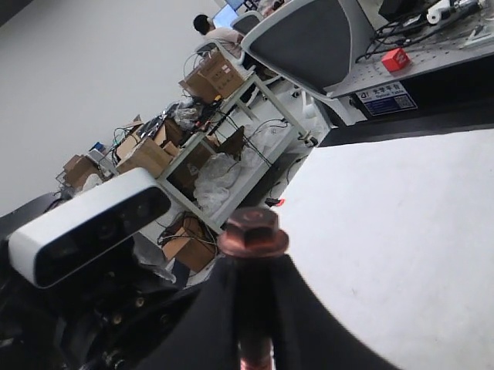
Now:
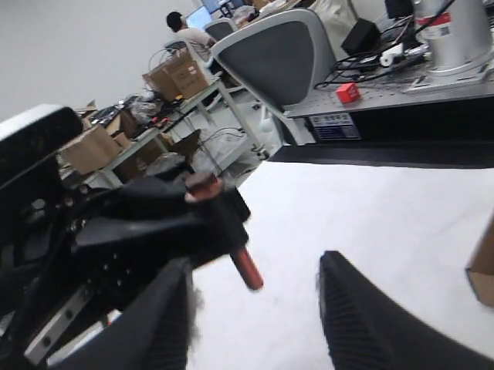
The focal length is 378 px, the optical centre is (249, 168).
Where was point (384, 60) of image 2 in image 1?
[430, 17]
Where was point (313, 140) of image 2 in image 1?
[364, 117]
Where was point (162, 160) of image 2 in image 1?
[211, 162]
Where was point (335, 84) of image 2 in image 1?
[378, 53]
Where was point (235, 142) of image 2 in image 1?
[280, 133]
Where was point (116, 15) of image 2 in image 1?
[146, 29]
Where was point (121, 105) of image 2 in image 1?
[164, 115]
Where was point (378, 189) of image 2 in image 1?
[449, 159]
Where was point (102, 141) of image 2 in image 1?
[152, 152]
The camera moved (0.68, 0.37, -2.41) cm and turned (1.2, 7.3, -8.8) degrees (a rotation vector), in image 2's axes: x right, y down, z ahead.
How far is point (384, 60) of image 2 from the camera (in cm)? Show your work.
Same point in image 1: (430, 17)
Lens distortion: small
With the camera's turn undone = (430, 17) rotated by (-1.2, -7.3, 8.8) degrees = (392, 58)
Shift in x = 392 - 384 = 8 px, too small to triangulate
Depth by eye: about 73.9 cm
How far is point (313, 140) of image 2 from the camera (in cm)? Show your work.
Same point in image 1: (364, 117)
Lens distortion: small
With the camera's turn undone = (364, 117) rotated by (-1.2, -7.3, 8.8) degrees = (319, 140)
Shift in x = 319 - 313 = 6 px, too small to triangulate
Depth by eye: about 88.2 cm
